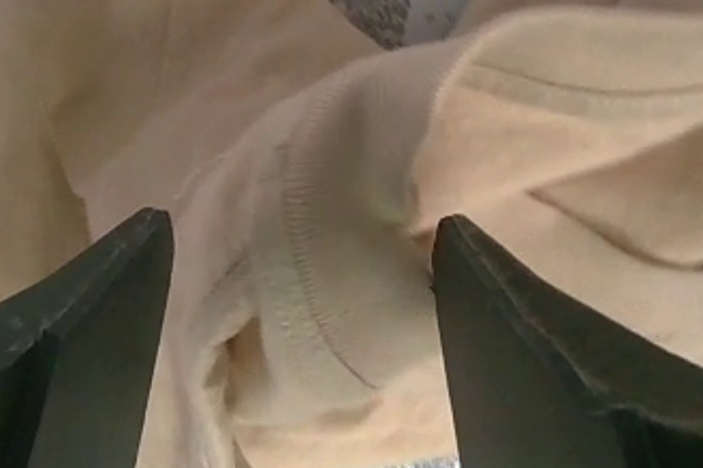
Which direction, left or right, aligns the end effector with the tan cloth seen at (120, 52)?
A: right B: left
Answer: B
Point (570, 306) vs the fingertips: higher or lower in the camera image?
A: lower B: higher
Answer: A
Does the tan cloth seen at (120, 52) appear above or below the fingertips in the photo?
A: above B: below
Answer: A
